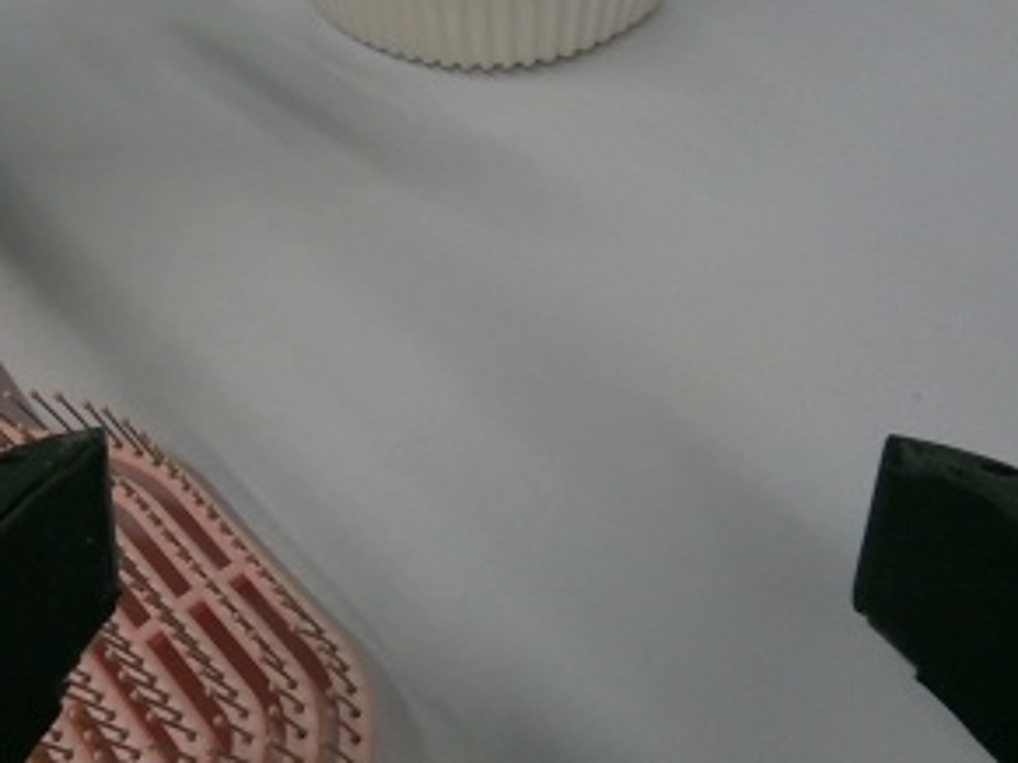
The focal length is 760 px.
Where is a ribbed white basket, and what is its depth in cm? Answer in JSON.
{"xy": [449, 19], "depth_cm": 24.5}
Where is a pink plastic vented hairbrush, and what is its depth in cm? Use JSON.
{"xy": [215, 719], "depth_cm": 13.6}
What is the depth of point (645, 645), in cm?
14.8
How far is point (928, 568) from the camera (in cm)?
8.0
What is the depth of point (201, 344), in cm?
20.6
